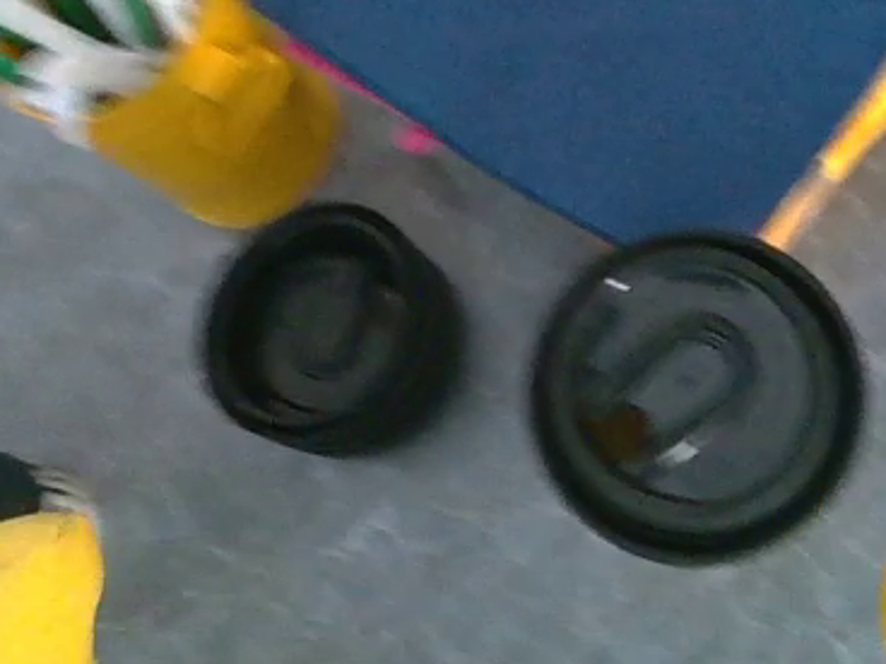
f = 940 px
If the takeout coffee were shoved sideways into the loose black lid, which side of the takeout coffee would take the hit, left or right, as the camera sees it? Left.
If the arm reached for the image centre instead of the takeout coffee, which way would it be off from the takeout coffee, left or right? Left.
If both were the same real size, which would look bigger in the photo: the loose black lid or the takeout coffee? The takeout coffee.
